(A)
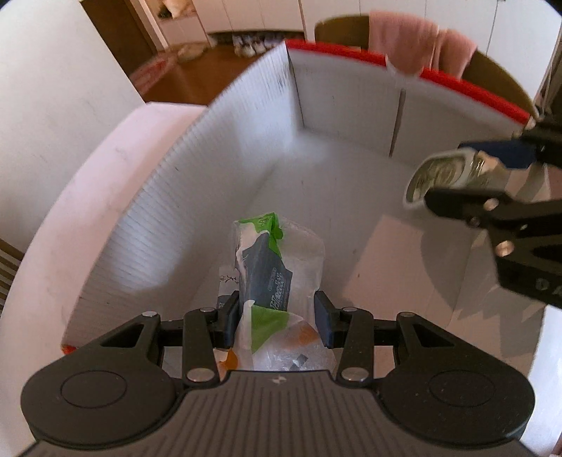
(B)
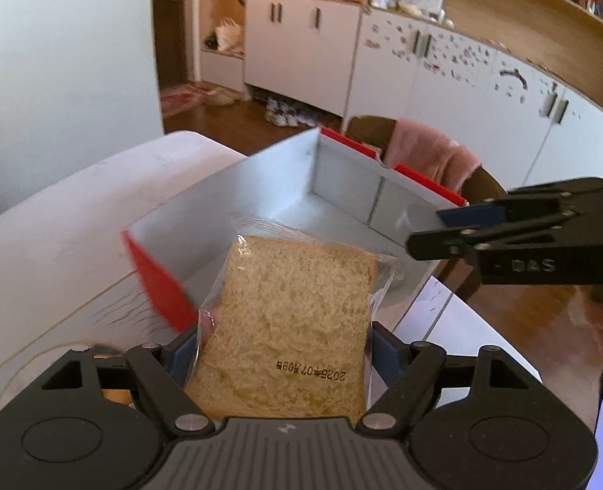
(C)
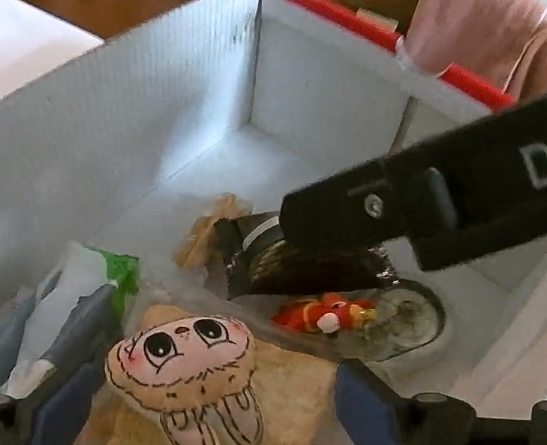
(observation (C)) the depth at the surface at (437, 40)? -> 511mm
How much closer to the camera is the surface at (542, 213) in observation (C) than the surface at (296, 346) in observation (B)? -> 55mm
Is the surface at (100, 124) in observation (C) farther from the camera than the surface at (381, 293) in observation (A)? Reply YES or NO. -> YES
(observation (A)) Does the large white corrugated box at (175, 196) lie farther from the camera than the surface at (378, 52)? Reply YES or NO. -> NO
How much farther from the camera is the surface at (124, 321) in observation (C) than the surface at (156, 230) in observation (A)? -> 63mm
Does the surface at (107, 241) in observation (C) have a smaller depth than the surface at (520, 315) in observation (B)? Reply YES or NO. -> YES
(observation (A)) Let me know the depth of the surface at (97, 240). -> 254mm
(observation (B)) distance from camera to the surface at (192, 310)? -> 200mm
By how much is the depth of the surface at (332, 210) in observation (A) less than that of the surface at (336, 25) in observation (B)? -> 1357mm
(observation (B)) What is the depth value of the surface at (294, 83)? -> 2017mm
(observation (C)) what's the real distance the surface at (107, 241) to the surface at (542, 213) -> 233mm
